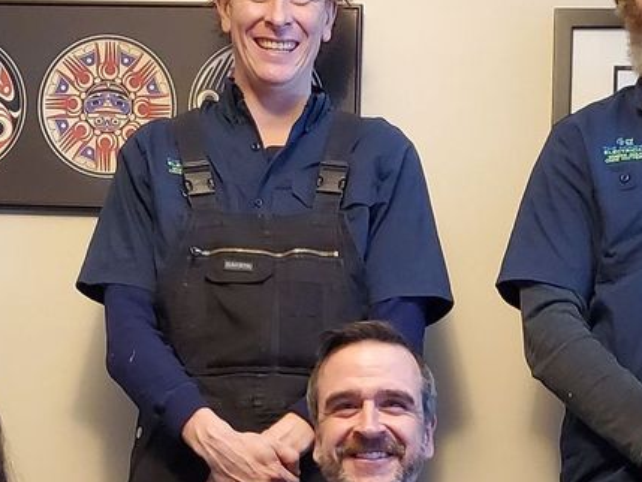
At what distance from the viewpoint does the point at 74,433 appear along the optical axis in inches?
132

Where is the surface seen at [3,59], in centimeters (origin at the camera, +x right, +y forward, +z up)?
(-67, 338, 38)

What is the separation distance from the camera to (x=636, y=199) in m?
2.89

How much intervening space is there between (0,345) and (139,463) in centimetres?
55

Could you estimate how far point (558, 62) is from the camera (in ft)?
10.7

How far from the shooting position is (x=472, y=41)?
10.9 ft

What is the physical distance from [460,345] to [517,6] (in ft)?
2.38

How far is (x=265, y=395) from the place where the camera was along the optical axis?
2.89 m

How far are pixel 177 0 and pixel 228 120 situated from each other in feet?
1.42

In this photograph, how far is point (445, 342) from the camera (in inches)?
130

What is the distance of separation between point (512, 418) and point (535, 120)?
0.63 m

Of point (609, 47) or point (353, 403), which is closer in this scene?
point (353, 403)

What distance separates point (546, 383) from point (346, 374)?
414mm

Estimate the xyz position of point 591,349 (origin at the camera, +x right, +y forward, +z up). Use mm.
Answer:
(481, 2749, -192)

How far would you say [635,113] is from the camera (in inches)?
118

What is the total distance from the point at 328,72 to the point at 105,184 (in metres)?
0.53

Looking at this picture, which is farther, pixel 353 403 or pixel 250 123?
pixel 250 123

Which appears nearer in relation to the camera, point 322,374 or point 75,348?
point 322,374

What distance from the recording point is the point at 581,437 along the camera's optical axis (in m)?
2.90

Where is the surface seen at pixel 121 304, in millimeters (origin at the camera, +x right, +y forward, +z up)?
(-374, 2961, -121)

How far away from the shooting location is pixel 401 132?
320 cm
